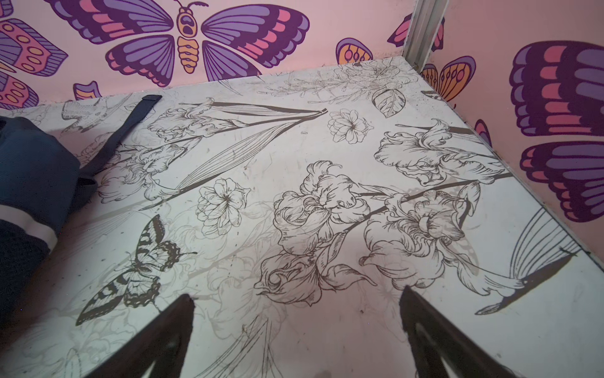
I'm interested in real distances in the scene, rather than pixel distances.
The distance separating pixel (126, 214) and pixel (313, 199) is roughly 190 mm.
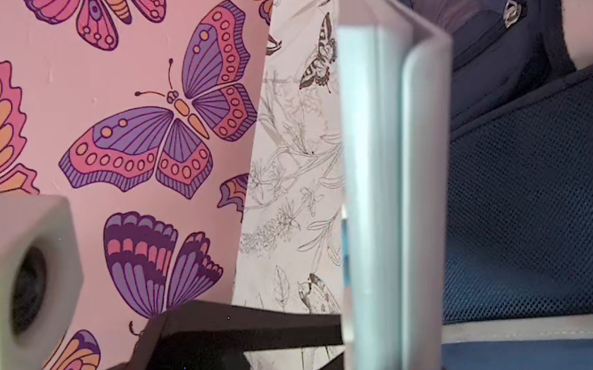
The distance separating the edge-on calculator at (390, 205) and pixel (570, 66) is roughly 186 mm.
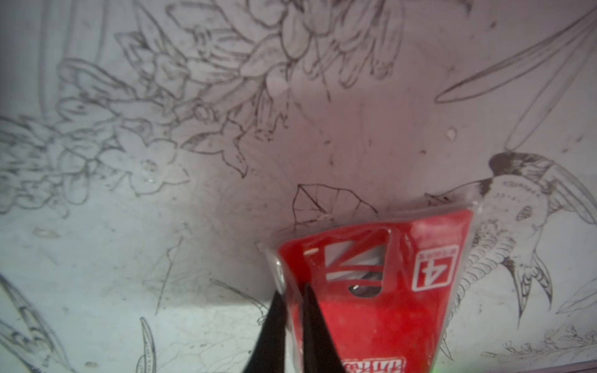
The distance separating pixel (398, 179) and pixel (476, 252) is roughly 66 mm.
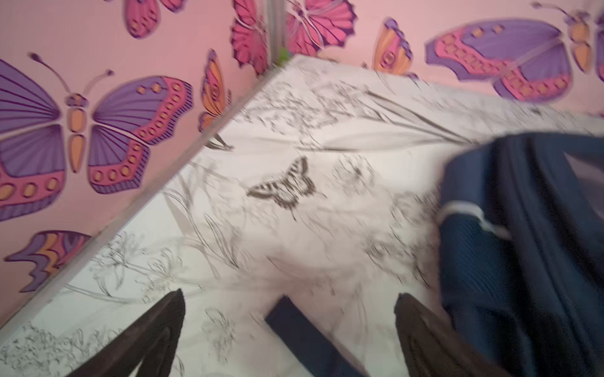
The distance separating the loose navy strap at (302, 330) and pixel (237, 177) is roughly 171 mm.
